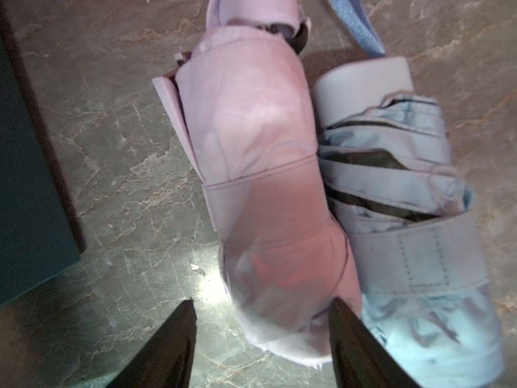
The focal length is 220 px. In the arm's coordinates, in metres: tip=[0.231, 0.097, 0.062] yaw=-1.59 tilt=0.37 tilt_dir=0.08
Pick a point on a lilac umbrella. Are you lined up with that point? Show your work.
Lilac umbrella: pixel (255, 167)
Where the gripper would land: (260, 313)
Error right in the image ≈ -0.002 m
Error up in the image ≈ 0.059 m
Image right, in the arm's axes = (cos(yaw), sin(yaw)) = (cos(-1.59), sin(-1.59)) = (-0.019, -1.000)
Image up, in the arm's axes = (-sin(yaw), cos(yaw)) = (1.000, -0.019)
Move = error right · image right + error up · image up = -0.002 · (-0.019, -1.000) + 0.059 · (1.000, -0.019) = (0.059, 0.001) m
Target = tip + move = (0.231, 0.097) + (0.059, 0.001) = (0.290, 0.098) m
Distance to move = √(0.059² + 0.001²) = 0.059 m
Lined up (within 0.02 m)? 0.059 ≥ 0.02, so no
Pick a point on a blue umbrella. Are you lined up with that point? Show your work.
Blue umbrella: pixel (406, 200)
Where the gripper would land: (260, 313)
Error right in the image ≈ 0.064 m
Error up in the image ≈ 0.045 m
Image right, in the arm's axes = (cos(yaw), sin(yaw)) = (cos(-1.59), sin(-1.59)) = (-0.019, -1.000)
Image up, in the arm's axes = (-sin(yaw), cos(yaw)) = (1.000, -0.019)
Move = error right · image right + error up · image up = 0.064 · (-0.019, -1.000) + 0.045 · (1.000, -0.019) = (0.044, -0.065) m
Target = tip + move = (0.231, 0.097) + (0.044, -0.065) = (0.275, 0.032) m
Distance to move = √(0.044² + (-0.065)²) = 0.078 m
Lined up (within 0.02 m)? 0.078 ≥ 0.02, so no
